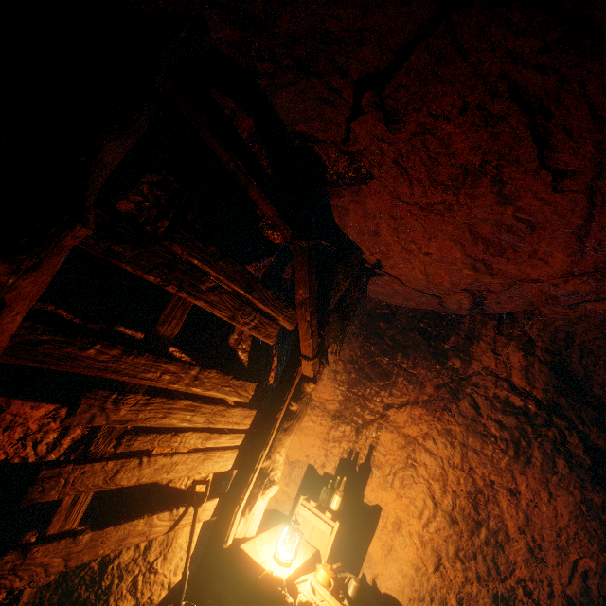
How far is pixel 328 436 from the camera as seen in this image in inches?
210

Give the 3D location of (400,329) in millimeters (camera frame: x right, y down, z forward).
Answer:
(1782, 495, 5562)

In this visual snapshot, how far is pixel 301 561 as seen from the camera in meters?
3.65

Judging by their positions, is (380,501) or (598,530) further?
(380,501)

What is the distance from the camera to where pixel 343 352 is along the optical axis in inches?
225

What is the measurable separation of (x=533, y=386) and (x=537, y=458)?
92 centimetres

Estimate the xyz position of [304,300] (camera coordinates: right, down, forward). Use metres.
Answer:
(0.02, -0.03, 3.30)

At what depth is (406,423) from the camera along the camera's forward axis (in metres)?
4.91

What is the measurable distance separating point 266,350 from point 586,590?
477cm

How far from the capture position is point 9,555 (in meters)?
1.79

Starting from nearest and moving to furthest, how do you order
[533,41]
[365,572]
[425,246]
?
[533,41], [425,246], [365,572]

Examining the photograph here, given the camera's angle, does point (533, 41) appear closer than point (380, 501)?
Yes

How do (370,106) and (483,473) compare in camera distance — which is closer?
(370,106)

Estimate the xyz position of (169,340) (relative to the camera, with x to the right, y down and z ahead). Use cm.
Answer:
(-107, 30, 242)

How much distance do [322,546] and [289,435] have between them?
163 cm

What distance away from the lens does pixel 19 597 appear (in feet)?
7.60

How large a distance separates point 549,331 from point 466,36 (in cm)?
381

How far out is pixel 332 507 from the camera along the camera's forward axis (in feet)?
14.2

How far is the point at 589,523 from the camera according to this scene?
365 centimetres

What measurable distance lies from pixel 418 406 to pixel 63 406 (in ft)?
15.1

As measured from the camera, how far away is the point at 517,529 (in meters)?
3.91

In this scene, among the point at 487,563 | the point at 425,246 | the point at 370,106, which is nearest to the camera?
the point at 370,106

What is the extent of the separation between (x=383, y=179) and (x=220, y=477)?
3645 millimetres
